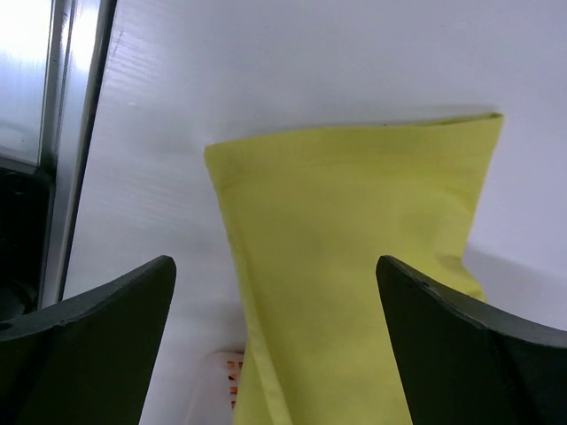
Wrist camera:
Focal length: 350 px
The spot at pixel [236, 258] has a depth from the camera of 9.8 inches.
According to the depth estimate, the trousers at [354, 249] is 10.2 inches from the camera.
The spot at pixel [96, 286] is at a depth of 9.8 inches.
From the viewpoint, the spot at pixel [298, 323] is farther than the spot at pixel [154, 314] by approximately 6.6 inches.
